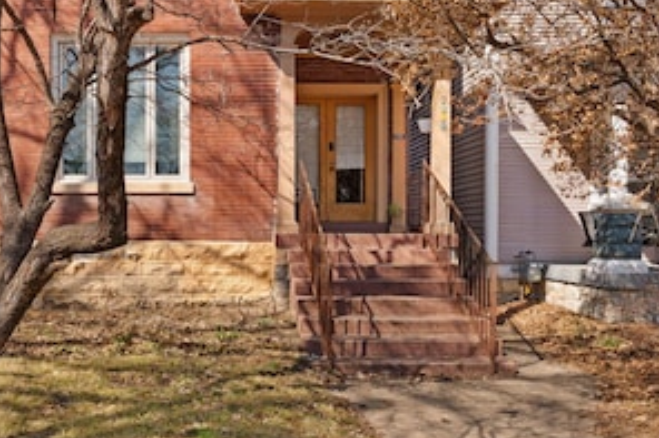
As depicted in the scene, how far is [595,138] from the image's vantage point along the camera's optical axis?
28.1ft

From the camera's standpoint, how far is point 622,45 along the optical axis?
22.8 ft

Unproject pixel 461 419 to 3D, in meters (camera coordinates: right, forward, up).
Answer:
(1.04, 6.76, -1.58)

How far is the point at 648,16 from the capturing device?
6.64 metres

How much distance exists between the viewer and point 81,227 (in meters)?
5.08

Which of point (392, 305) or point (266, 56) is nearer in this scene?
point (392, 305)

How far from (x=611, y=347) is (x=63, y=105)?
673cm

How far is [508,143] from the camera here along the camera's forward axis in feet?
38.7

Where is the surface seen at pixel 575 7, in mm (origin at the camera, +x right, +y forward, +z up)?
(2146, 7131, 1874)

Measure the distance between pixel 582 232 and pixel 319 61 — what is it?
4493 mm

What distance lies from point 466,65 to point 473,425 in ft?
10.3

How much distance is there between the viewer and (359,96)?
41.9ft

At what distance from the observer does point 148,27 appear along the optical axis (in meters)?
10.3

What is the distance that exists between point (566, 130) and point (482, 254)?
58.6 inches

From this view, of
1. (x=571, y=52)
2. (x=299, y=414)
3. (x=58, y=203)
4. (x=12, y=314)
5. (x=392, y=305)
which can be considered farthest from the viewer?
(x=58, y=203)

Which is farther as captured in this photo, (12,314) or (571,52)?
(571,52)

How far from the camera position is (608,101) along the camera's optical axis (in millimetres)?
7691

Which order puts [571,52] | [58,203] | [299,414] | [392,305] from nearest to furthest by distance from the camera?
1. [299,414]
2. [571,52]
3. [392,305]
4. [58,203]

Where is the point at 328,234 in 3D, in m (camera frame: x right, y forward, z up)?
(-0.04, 10.47, -0.18)

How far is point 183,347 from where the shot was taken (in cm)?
827

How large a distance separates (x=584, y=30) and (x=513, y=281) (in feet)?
15.9

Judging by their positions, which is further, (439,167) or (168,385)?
(439,167)

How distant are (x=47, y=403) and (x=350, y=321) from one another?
3297 mm
